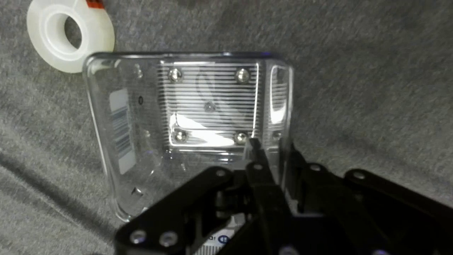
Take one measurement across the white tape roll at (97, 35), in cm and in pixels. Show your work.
Real size: about 6.0 cm
Opposite edges: (29, 36), (115, 36)
Apparent size = 115 - 29 = 86 px
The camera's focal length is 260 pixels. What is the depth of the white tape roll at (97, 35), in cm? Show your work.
Depth = focal length * real size / apparent size = 260 * 6.0 / 86 = 18.1 cm
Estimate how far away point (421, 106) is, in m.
0.194
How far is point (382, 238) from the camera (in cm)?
7.5
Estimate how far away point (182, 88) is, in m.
0.210
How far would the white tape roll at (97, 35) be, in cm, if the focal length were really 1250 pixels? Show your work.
Depth = focal length * real size / apparent size = 1250 * 6.0 / 86 = 87.2 cm
